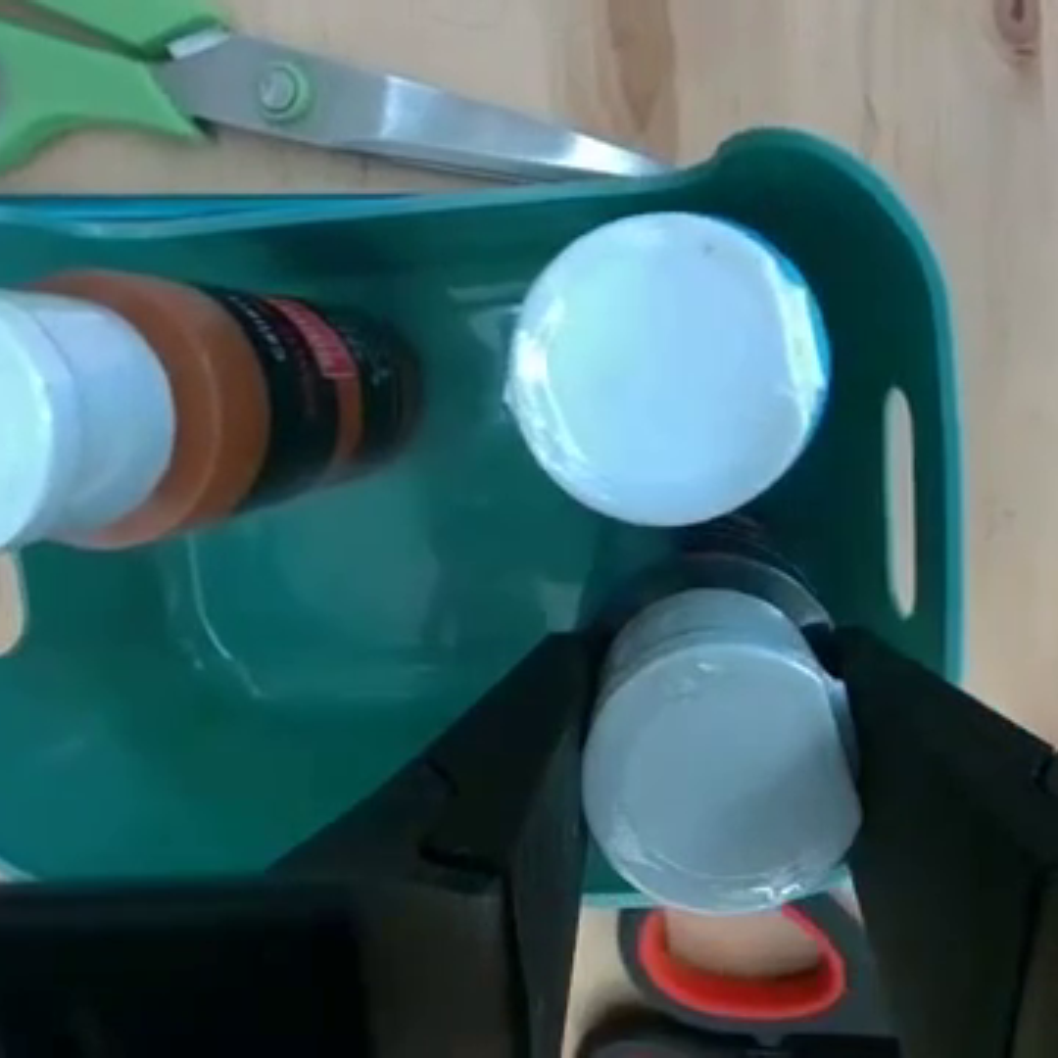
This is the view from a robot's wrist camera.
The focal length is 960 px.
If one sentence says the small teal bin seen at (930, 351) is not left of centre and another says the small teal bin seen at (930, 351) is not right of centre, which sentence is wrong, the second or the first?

The second.

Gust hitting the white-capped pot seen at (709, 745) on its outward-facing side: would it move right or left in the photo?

Left.

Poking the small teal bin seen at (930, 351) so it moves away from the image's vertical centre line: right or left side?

Left.

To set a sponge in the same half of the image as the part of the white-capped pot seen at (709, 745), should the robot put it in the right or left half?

Right.

